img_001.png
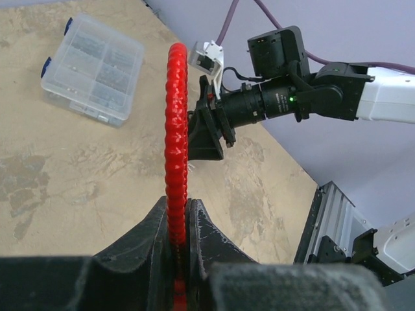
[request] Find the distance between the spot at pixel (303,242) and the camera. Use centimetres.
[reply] 60.4 cm.
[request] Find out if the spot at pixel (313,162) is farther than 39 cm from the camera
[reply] Yes.
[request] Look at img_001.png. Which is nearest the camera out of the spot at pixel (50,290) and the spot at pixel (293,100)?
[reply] The spot at pixel (50,290).
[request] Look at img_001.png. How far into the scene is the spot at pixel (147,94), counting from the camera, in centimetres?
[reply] 56.1 cm.
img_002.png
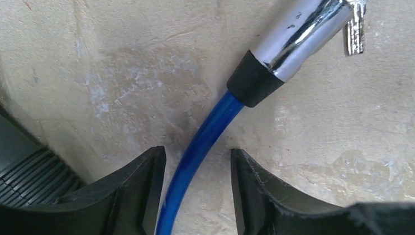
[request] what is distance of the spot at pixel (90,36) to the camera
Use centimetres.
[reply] 13.7 cm.
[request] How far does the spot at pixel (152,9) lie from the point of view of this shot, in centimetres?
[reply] 12.7 cm.
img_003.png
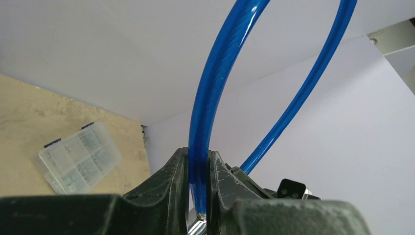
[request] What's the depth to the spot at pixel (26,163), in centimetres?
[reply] 43.5 cm.
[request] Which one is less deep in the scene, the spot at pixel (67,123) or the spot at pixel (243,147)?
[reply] The spot at pixel (67,123).
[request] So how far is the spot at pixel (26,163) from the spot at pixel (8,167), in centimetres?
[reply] 3.2 cm.
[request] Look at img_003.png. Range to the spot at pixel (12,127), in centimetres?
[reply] 43.4 cm.
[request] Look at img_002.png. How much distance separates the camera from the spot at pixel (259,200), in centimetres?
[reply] 7.5 cm.
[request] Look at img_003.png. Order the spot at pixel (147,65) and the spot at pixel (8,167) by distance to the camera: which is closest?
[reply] The spot at pixel (8,167).
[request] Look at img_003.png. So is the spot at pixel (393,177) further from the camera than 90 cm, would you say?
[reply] No.
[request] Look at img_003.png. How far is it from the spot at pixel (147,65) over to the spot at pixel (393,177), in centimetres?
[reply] 76.2 cm.
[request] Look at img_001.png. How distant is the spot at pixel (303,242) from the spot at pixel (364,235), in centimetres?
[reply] 12.2 cm.
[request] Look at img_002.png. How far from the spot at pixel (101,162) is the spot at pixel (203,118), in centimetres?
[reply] 8.1 cm.
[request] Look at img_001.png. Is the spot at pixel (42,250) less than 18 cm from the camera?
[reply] No.
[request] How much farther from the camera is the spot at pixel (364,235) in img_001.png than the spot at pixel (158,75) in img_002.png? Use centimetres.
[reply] 39.1 cm.
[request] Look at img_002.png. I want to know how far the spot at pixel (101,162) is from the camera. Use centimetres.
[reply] 16.9 cm.
